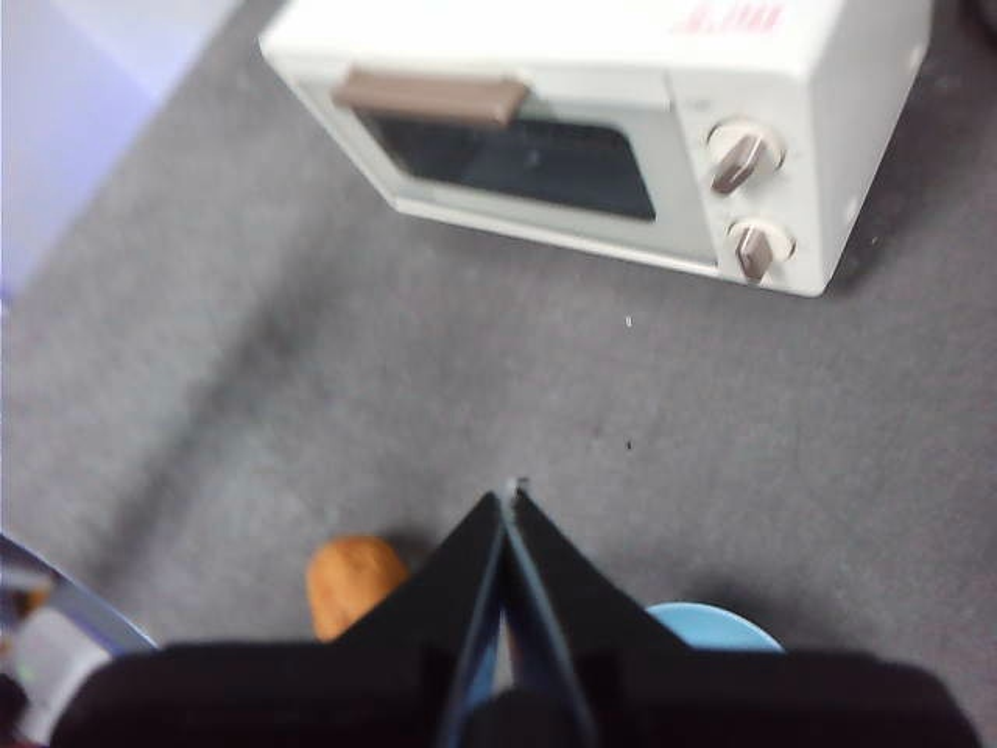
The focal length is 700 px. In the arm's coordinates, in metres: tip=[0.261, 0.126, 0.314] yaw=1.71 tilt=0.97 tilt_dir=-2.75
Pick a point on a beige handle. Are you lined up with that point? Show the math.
Beige handle: pixel (486, 102)
Where the gripper would land if it went straight down: (699, 703)
Gap right in the image ≈ -0.051 m
Gap up in the image ≈ 0.265 m
Image right, in the arm's axes = (cos(yaw), sin(yaw)) = (cos(1.71), sin(1.71)) = (-0.139, 0.990)
Image up, in the arm's axes = (-sin(yaw), cos(yaw)) = (-0.990, -0.139)
Move = gap right · image right + gap up · image up = -0.051 · (-0.139, 0.990) + 0.265 · (-0.990, -0.139) = (-0.255, -0.087) m
New position = tip + move = (0.261, 0.126) + (-0.255, -0.087) = (0.006, 0.039) m
Length of the move = √((-0.255)² + (-0.087)²) = 0.269 m
Lined up (within 0.02 m)? 0.269 ≥ 0.02, so no
